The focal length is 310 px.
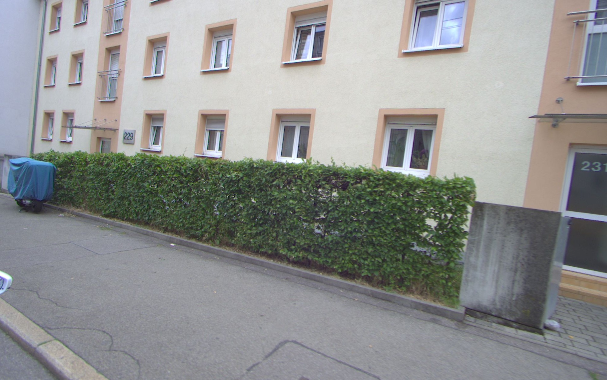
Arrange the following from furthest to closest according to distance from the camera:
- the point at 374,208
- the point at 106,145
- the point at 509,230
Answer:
the point at 106,145 > the point at 374,208 > the point at 509,230

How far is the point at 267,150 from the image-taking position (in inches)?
339

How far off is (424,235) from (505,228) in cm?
87

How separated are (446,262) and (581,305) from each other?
2575 millimetres

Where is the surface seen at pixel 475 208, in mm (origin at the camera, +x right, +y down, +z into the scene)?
(2012, 117, 3684)

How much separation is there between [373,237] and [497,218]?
1.48m

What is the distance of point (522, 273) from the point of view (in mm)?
3495

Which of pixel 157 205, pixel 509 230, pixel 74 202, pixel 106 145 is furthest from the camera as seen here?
pixel 106 145

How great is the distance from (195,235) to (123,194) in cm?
264

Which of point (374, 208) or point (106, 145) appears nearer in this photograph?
point (374, 208)

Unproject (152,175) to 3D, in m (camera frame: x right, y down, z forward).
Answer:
(-3.28, -0.48, 6.72)

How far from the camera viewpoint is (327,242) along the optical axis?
182 inches

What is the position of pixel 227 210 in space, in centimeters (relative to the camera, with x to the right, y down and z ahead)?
(-139, 20, 559)

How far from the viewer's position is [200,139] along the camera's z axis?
33.2 feet

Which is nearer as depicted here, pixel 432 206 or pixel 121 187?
pixel 432 206

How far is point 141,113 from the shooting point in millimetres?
11658

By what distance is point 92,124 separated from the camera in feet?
44.3

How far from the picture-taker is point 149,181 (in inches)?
265

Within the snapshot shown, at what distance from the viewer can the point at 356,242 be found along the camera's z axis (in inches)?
173

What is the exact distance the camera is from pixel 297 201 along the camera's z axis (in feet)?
15.8

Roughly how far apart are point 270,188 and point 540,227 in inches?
142

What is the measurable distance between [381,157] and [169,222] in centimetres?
483
